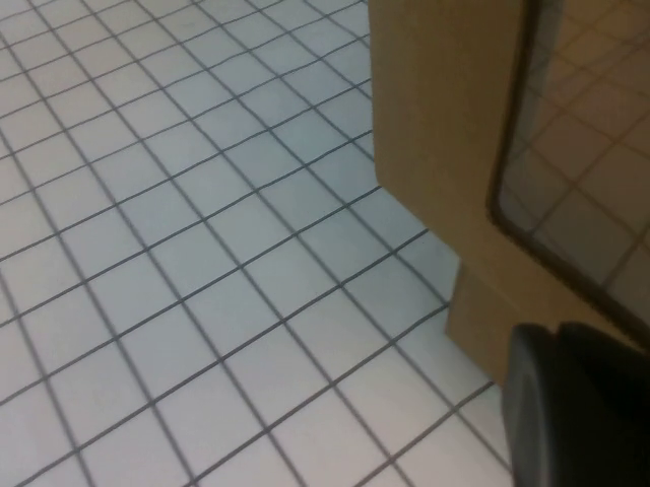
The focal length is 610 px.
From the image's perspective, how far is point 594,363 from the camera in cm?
9.7

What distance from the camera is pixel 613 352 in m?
0.100

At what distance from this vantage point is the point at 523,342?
108 mm

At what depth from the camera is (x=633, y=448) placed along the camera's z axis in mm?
74

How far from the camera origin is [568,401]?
0.085m
